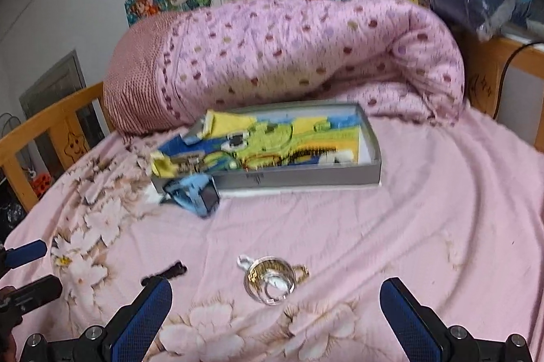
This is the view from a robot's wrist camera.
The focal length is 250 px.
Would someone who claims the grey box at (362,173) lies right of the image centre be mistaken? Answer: no
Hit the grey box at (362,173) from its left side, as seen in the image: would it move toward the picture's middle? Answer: no
